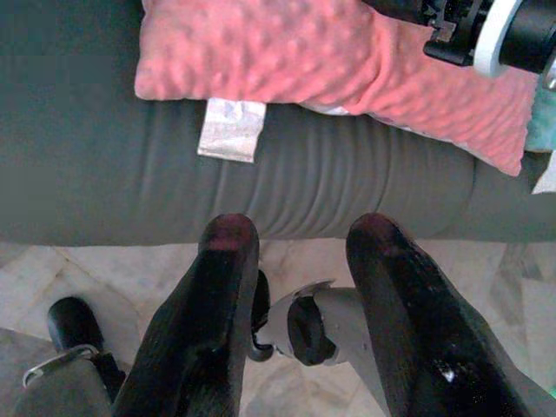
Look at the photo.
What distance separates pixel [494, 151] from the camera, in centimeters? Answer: 38.4cm
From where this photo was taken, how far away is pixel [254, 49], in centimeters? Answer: 24.1cm
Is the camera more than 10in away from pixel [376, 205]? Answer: Yes
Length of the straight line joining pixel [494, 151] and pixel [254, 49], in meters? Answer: 0.294m
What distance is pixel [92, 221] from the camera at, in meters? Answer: 0.275m
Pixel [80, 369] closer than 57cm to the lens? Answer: Yes
